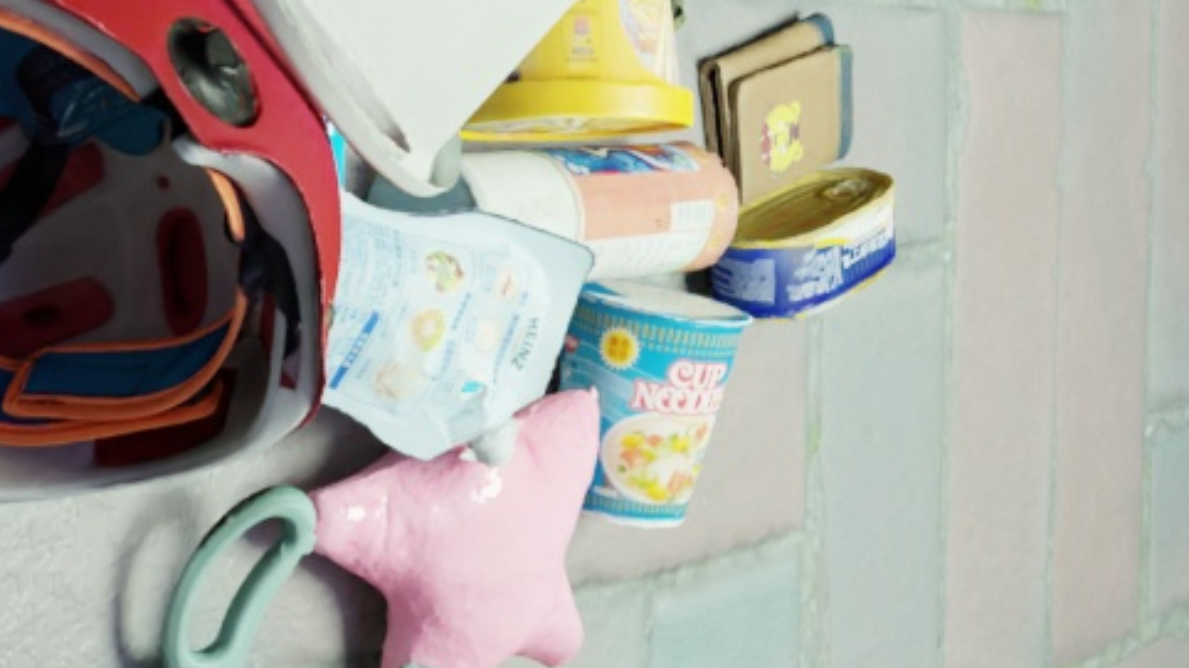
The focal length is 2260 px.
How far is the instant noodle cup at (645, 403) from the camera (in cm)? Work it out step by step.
Opposite edges: (671, 287), (596, 514)
True size across the view ≈ 12.1 cm
Size in the image = √((671 - 596)² + (514 - 287)²) = 239 px
Distance = focal length · true size / size in the image = 2260 · 12.1 / 239 = 114.4 cm
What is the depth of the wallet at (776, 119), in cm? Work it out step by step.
Opposite edges: (702, 133), (852, 64)
True size across the view ≈ 9.4 cm
Size in the image = √((852 - 702)² + (133 - 64)²) = 165 px
Distance = focal length · true size / size in the image = 2260 · 9.4 / 165 = 128.8 cm
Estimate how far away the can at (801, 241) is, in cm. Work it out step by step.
Opposite edges: (708, 289), (893, 199)
True size across the view ≈ 11.6 cm
Size in the image = √((893 - 708)² + (289 - 199)²) = 206 px
Distance = focal length · true size / size in the image = 2260 · 11.6 / 206 = 127.3 cm
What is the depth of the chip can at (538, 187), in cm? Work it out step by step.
Opposite edges: (369, 201), (737, 189)
True size across the view ≈ 17.9 cm
Size in the image = √((737 - 369)² + (201 - 189)²) = 368 px
Distance = focal length · true size / size in the image = 2260 · 17.9 / 368 = 109.9 cm
